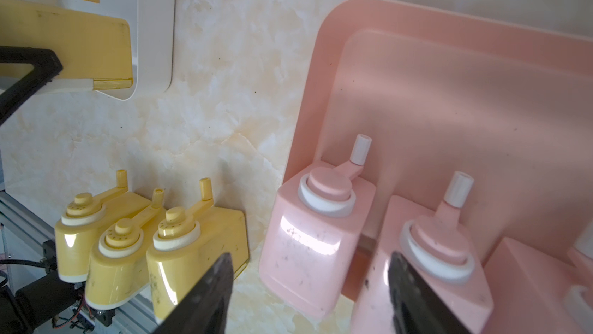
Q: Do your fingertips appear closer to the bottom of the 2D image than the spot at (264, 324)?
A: No.
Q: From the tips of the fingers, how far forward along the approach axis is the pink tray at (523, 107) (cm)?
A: 7.8 centimeters.
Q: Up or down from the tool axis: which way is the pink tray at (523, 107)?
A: Up.
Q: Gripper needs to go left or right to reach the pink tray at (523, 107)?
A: Right.
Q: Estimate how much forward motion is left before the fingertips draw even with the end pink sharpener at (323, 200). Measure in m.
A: 0.039 meters.
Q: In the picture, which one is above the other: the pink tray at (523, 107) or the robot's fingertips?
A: The pink tray at (523, 107).
